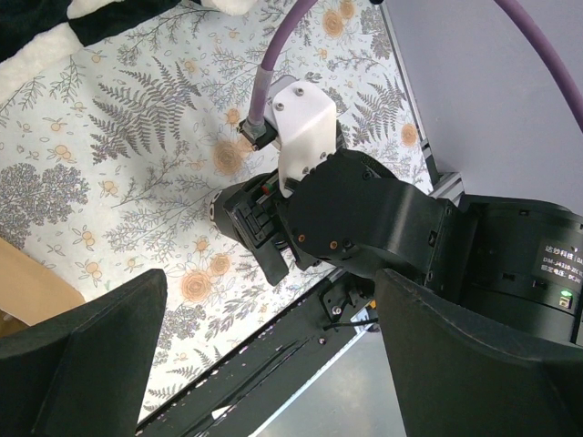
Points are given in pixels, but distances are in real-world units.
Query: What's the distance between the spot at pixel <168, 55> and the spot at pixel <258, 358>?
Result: 42.3 cm.
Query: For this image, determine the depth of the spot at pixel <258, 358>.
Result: 56.3 cm.
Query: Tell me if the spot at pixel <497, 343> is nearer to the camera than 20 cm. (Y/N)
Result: Y.
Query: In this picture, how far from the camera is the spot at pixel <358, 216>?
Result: 19.3 cm.
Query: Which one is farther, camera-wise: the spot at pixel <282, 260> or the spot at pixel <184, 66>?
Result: The spot at pixel <184, 66>.
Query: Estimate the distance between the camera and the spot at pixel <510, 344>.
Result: 7.5 cm.
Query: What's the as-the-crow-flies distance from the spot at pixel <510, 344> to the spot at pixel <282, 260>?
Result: 27.9 cm.
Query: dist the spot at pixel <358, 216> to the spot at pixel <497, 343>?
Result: 12.0 cm.
